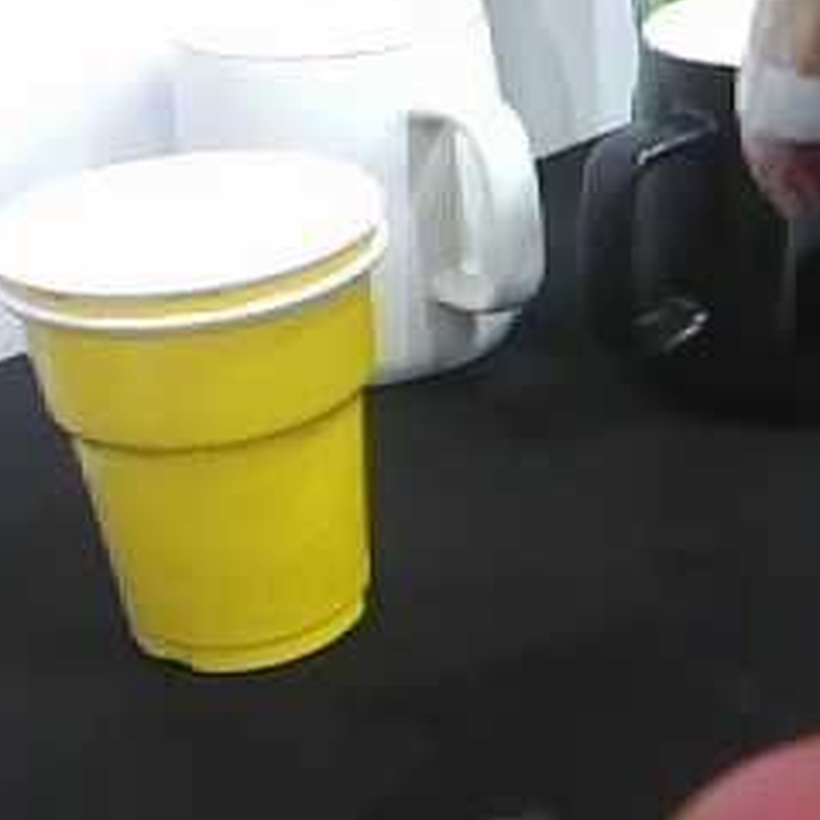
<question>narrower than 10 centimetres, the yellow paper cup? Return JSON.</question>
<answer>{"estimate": true}</answer>
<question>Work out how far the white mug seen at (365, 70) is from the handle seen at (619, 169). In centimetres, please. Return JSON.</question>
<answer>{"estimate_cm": 7}</answer>
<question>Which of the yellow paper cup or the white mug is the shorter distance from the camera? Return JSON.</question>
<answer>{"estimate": "yellow paper cup"}</answer>
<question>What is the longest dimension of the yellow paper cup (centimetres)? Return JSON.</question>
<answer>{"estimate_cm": 10}</answer>
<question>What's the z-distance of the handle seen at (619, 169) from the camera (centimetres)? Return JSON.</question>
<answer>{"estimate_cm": 38}</answer>
